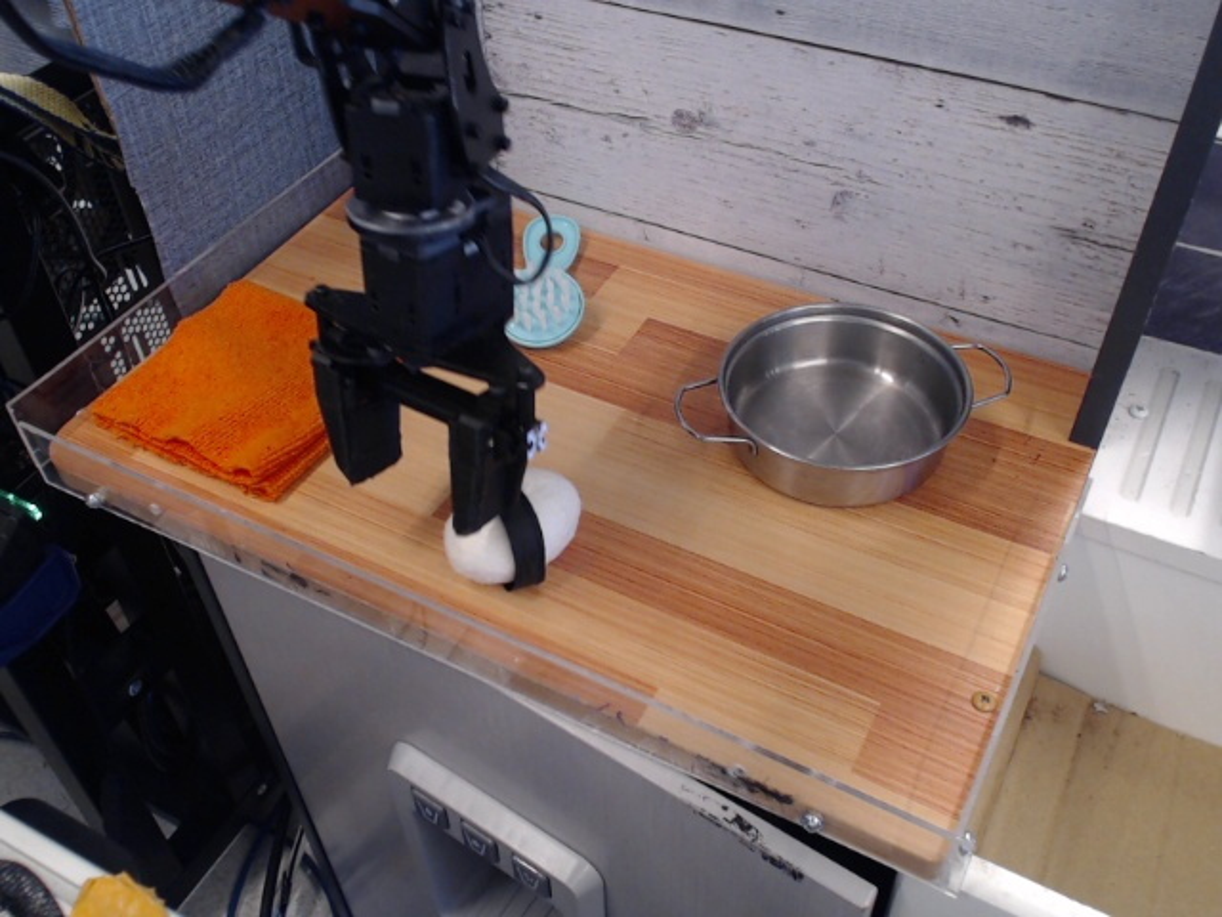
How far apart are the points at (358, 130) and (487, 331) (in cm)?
7.9
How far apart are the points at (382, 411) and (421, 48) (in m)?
0.15
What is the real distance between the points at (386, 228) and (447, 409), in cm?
6.8
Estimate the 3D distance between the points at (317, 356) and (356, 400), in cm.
2.1
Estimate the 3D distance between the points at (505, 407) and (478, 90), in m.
0.10
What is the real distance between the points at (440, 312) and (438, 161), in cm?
5.0
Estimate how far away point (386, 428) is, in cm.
43.5
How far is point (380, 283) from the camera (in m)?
0.37
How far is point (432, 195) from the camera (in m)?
0.35
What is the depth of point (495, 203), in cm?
37.9
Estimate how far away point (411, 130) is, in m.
0.34
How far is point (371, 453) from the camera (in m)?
0.43
